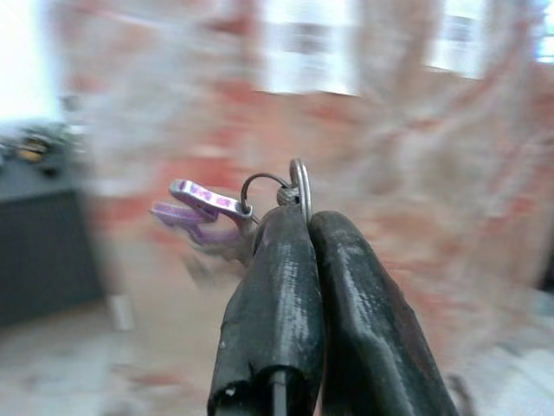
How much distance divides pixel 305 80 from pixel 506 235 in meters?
0.663

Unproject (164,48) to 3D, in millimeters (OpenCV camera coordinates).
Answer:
(-83, -115, 256)

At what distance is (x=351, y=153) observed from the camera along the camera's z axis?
1.272 feet

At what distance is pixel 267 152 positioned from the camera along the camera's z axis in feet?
1.090

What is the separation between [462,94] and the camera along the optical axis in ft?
1.481

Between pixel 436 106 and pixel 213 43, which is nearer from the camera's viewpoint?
pixel 213 43

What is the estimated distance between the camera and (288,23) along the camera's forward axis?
11.60 inches

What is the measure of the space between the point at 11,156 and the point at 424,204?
1.058 m

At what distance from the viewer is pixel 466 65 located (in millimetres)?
433

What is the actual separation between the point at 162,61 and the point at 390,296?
255mm

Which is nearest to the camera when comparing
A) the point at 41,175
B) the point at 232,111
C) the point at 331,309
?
the point at 331,309

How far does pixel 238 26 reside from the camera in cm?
27.6

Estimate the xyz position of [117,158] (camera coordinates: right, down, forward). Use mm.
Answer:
(-124, -35, 269)

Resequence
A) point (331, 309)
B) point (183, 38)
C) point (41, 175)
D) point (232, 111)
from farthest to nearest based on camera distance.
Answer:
point (41, 175) > point (232, 111) > point (183, 38) > point (331, 309)

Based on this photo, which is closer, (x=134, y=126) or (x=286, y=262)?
(x=286, y=262)

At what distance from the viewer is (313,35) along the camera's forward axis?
0.310m

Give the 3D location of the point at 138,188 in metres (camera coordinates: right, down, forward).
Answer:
(-0.114, -0.013, 0.286)

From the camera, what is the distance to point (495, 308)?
0.852 meters

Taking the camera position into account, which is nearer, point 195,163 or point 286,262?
point 286,262

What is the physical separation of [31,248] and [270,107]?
2.677ft

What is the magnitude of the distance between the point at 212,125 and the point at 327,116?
122 mm

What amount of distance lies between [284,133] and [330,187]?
9.1 cm

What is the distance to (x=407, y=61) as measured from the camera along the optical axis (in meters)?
0.380
